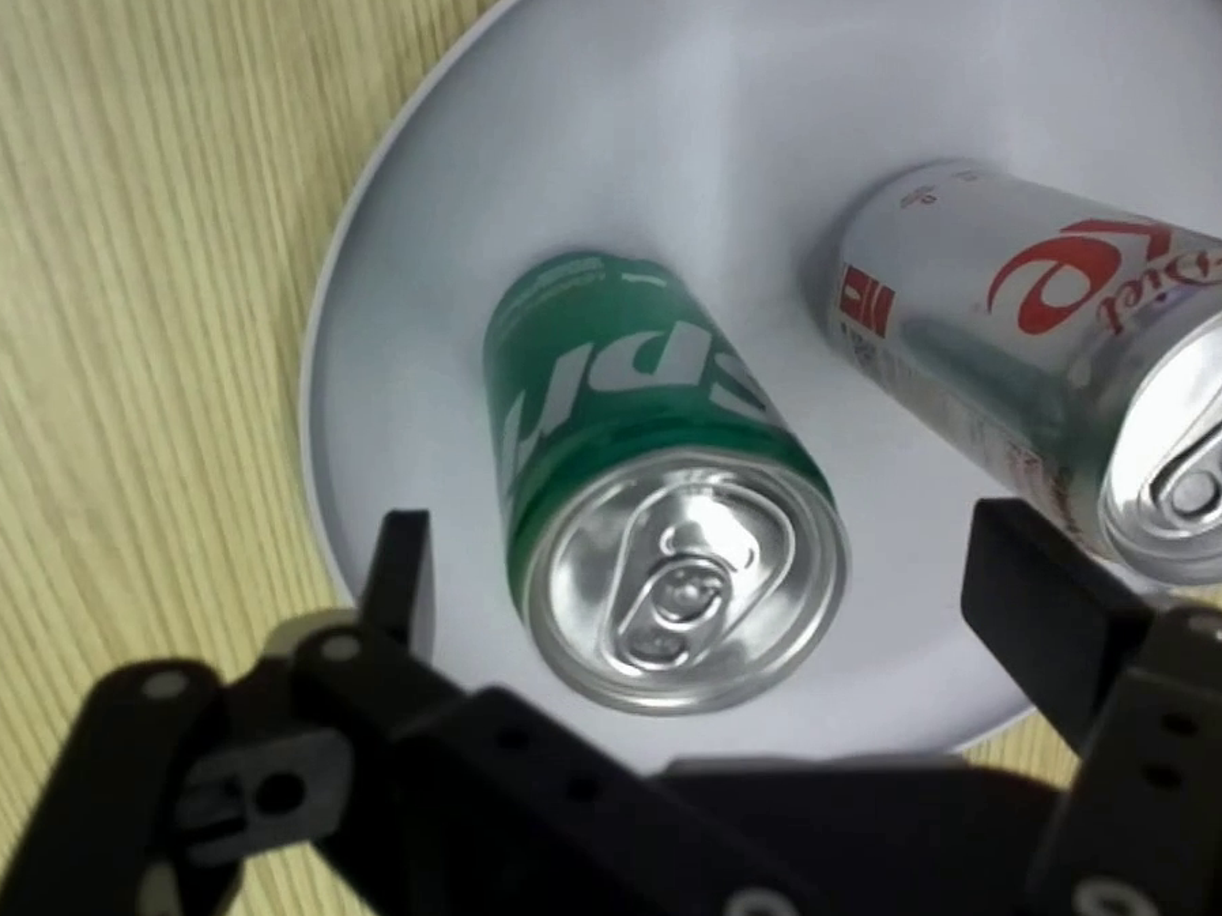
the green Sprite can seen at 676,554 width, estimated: 5.3 cm
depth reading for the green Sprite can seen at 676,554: 15.9 cm
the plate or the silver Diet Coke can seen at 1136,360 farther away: the plate
